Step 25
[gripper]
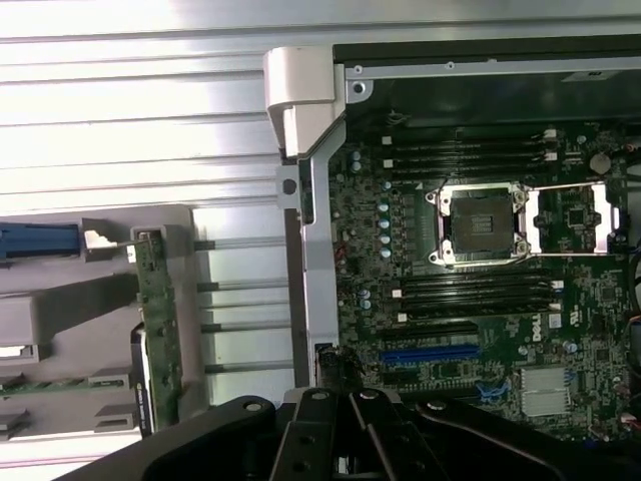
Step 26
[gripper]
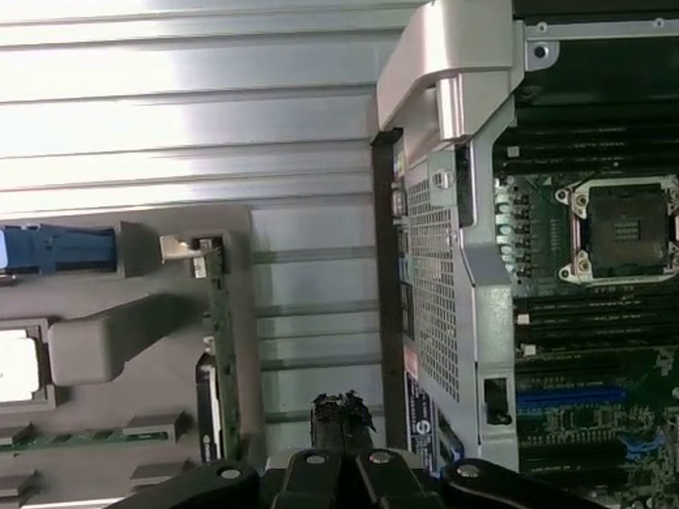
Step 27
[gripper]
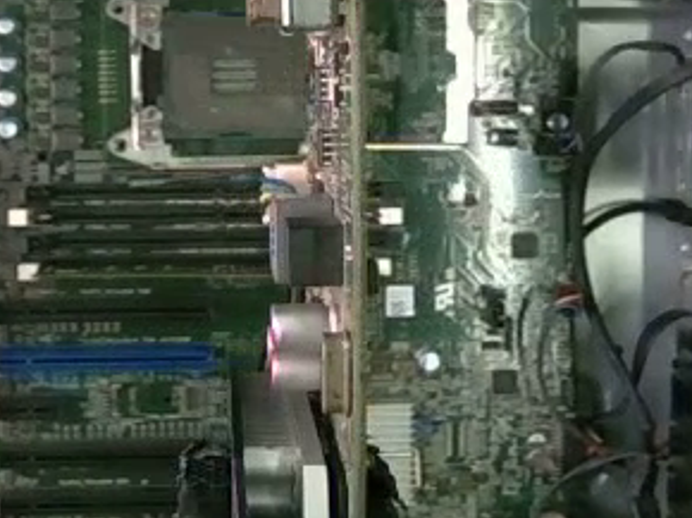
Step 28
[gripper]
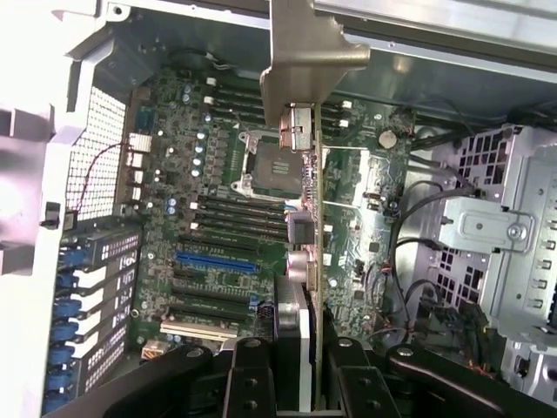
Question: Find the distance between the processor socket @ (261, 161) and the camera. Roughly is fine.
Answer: Estimated at 15in.

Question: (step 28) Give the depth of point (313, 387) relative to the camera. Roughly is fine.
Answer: That's 4in.

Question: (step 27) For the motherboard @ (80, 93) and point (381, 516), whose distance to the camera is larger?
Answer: The motherboard @ (80, 93) is the farther one.

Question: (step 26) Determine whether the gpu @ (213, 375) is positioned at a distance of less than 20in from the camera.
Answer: yes

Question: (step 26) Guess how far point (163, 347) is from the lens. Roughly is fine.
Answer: The depth is 14in.

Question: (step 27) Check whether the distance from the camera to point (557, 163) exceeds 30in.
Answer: no

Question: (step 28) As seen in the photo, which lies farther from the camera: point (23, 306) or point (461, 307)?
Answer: The farther one is point (23, 306).

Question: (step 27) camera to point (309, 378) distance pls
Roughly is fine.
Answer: 5in or so.

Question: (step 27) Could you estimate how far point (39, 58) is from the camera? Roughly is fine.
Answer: I'd estimate 14in.

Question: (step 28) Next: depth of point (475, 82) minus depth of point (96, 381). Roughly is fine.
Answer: That's about -2in.

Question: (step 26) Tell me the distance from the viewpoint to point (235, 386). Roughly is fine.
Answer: Looks like 13in.

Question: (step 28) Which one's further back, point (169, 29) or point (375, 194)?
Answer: My answer is point (375, 194).

